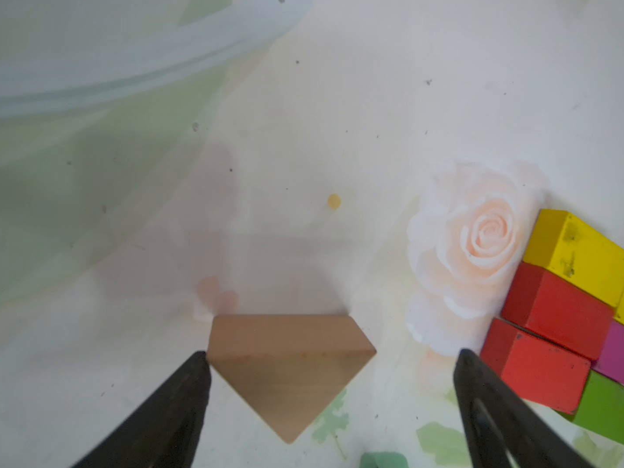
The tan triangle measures 4.3 cm across.
